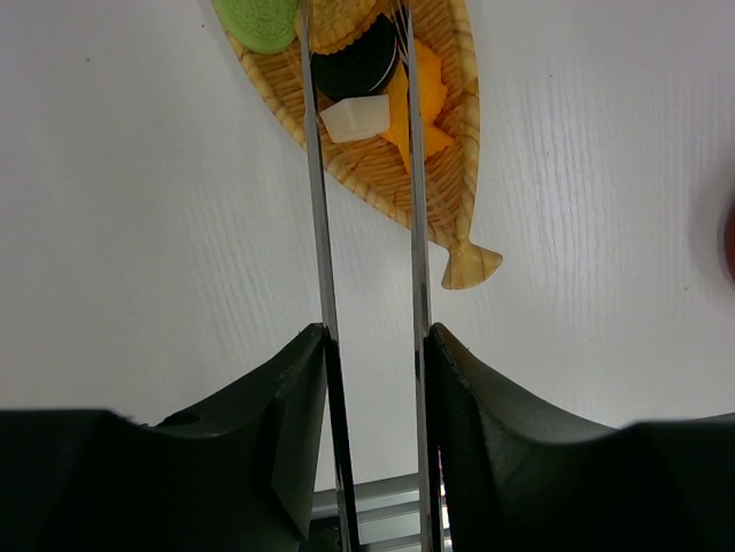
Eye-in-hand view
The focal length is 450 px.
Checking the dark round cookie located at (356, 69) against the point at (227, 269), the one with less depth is the dark round cookie located at (356, 69).
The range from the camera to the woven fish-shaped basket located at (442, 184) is 23 centimetres.
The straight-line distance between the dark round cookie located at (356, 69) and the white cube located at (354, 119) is 2 centimetres.
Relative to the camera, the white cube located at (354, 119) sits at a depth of 21 centimetres.
